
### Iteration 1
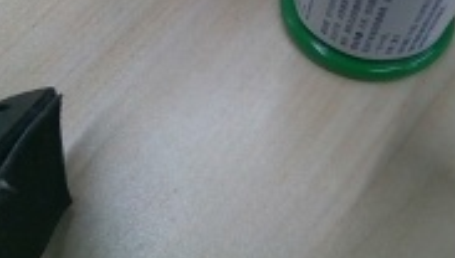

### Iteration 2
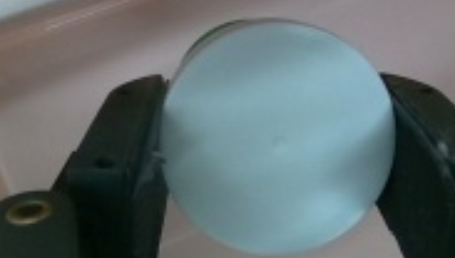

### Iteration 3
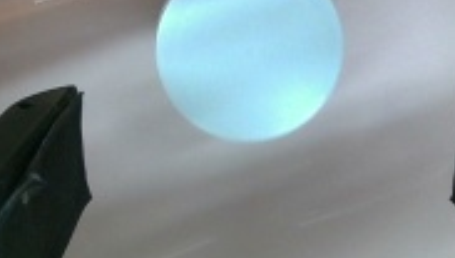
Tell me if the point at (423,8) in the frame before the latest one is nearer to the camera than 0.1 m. No
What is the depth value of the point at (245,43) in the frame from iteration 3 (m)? 0.113 m
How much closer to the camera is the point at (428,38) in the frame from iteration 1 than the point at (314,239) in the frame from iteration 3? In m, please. 0.078 m
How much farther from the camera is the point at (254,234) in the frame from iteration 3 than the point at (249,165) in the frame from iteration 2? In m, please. 0.099 m
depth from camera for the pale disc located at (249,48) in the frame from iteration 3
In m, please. 0.113 m
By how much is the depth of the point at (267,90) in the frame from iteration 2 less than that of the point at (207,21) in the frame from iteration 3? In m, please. 0.025 m
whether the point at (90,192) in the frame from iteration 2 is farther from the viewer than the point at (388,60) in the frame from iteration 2 No
